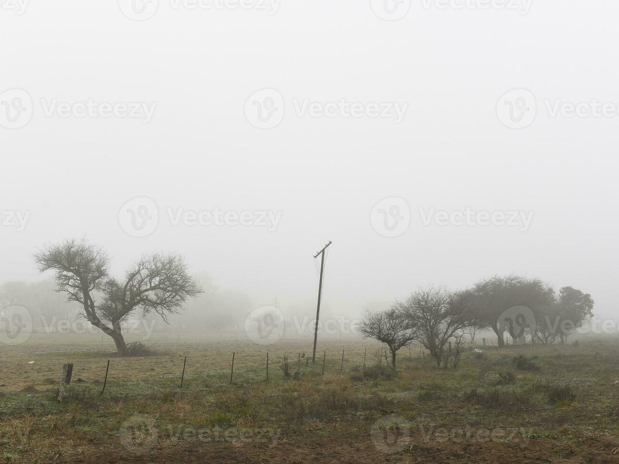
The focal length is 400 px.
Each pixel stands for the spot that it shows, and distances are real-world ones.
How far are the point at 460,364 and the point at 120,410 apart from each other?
26.5 metres

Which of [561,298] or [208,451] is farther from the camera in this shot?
[561,298]

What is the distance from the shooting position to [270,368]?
97.7ft

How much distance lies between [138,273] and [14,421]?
26109 millimetres

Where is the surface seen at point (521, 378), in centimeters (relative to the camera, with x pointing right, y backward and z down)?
(1276, -2452, 883)

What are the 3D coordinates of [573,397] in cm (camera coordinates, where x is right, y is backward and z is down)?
(1126, -1744, 711)

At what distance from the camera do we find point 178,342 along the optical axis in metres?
63.6

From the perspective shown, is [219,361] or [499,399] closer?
[499,399]

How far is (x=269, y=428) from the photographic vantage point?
552 inches

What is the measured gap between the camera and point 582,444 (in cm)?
1163

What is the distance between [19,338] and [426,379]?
2571 inches

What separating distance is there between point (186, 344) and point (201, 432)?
156 ft

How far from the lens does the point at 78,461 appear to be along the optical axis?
10193 mm

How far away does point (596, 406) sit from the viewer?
16294 millimetres

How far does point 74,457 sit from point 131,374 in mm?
14282

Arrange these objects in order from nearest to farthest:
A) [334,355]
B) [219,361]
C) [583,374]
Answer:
[583,374]
[219,361]
[334,355]

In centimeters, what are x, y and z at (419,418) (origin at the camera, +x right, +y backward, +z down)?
(422, -1555, 722)

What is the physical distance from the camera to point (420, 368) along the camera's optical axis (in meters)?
30.9

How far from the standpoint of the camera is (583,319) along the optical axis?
67133mm

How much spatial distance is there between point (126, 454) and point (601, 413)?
53.8 ft

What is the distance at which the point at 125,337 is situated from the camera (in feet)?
246

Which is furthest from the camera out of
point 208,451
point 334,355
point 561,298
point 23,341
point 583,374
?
point 561,298

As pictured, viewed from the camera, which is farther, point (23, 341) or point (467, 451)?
point (23, 341)
